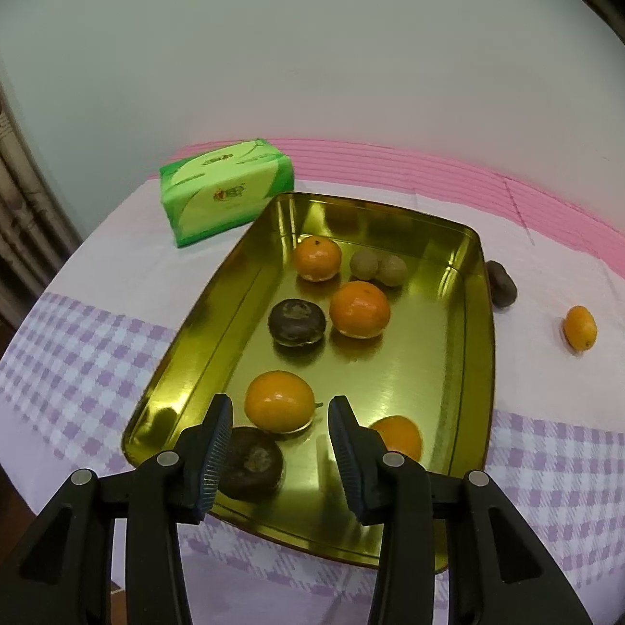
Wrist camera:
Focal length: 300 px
If they were matching objects, which would take up fewer pixels in this wrist-camera shot, the dark fruit at (252, 474) or the green tissue pack?

the green tissue pack

For a loop over y counting down from height-1 in top-left-origin pixel coordinates, which is reached first, the orange at (358, 309) or the green tissue pack?

the orange

Which would leave more of the scene visible when the robot holds it up to its camera, the green tissue pack or the orange at (358, 309)?

the orange

Pushing the gold metal tray at (428, 369) from its right side in the image, would it travel toward the edge or the middle of the photo?

the middle

For a product photo, which of the orange at (358, 309) or the green tissue pack would fit in the smaller light tent?

the orange

Suppose a hand passes sideways just in front of the lens, blocking the orange at (358, 309) later than the dark fruit at (252, 474). From which side, left or right, did it enter?

left

